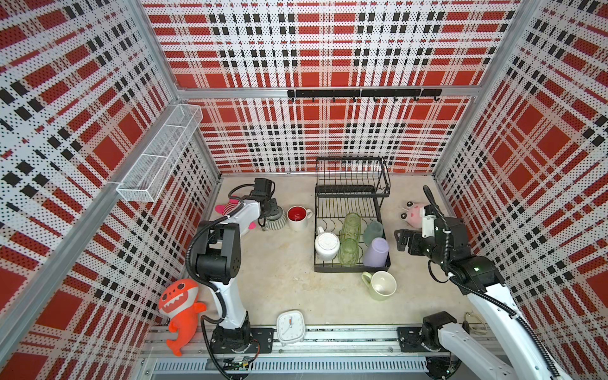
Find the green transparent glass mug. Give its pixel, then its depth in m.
(348, 252), 0.848 m
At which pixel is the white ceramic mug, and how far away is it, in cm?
(327, 244), 85.3 cm
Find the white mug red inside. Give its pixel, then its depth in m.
(297, 216), 1.034 m
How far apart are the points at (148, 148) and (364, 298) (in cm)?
87.5
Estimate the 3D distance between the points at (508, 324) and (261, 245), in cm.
79.8
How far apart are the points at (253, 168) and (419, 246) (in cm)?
93.7
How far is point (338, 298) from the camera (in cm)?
83.7
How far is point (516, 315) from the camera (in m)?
0.433
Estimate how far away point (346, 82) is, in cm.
90.5
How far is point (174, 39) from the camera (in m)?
0.786
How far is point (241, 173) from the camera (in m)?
1.283
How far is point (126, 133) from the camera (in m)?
0.683
